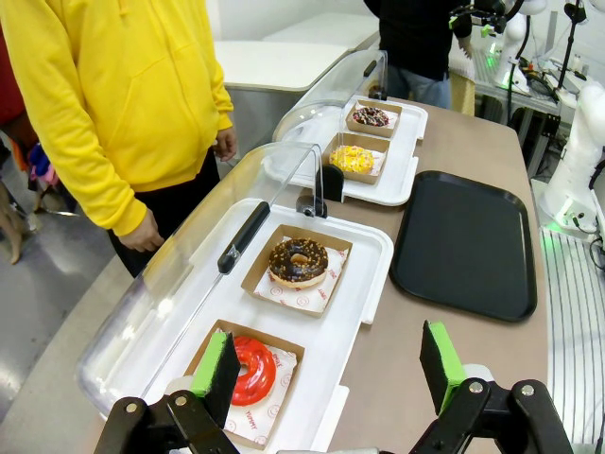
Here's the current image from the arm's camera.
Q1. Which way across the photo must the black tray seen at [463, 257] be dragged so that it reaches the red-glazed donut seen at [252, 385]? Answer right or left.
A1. Left.

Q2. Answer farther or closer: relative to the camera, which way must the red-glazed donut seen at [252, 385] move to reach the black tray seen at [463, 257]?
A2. Farther.

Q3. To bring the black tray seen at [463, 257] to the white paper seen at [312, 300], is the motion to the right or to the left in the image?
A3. Left.

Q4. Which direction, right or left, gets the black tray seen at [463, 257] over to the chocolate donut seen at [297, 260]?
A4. Left.

